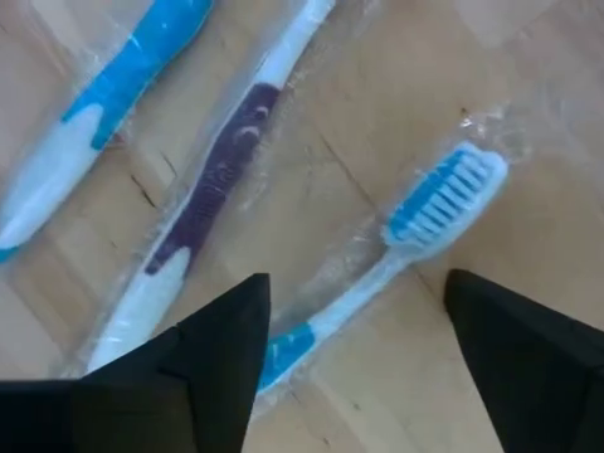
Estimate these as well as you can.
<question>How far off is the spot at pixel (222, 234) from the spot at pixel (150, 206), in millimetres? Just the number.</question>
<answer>20</answer>
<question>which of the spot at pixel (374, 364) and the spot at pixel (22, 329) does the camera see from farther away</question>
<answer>spot at pixel (22, 329)</answer>
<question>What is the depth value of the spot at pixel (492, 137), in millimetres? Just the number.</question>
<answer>84</answer>
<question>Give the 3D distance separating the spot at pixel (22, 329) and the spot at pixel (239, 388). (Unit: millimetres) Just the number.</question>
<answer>79</answer>
